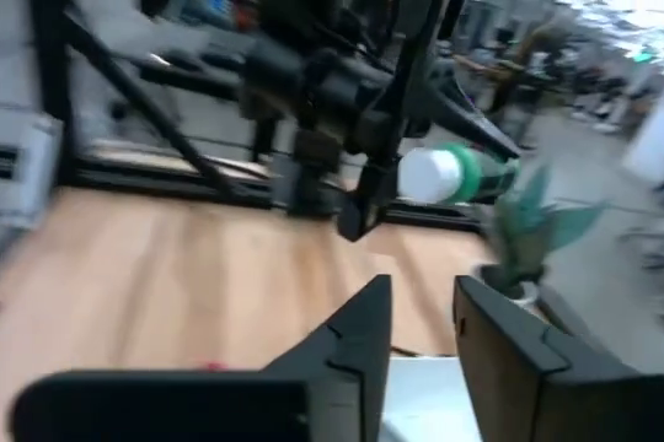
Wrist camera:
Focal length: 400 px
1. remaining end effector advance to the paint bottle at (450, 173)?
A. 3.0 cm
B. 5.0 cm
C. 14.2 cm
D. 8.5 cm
C. 14.2 cm
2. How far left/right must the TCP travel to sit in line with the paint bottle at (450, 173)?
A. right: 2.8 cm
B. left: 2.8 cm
A. right: 2.8 cm
